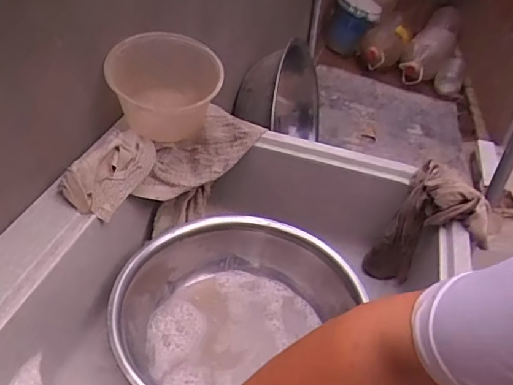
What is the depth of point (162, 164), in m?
0.704
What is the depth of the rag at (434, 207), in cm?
73.2
